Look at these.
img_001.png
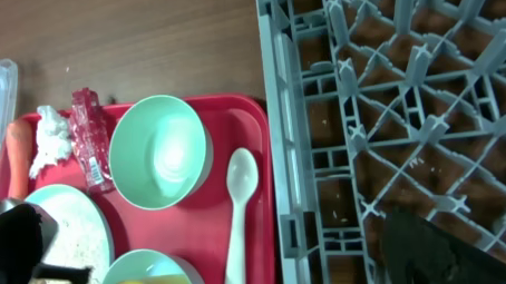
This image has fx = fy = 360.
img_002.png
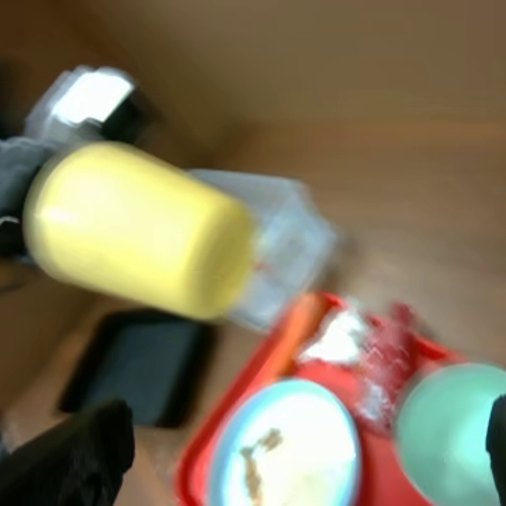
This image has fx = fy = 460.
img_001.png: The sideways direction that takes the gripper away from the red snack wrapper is right.
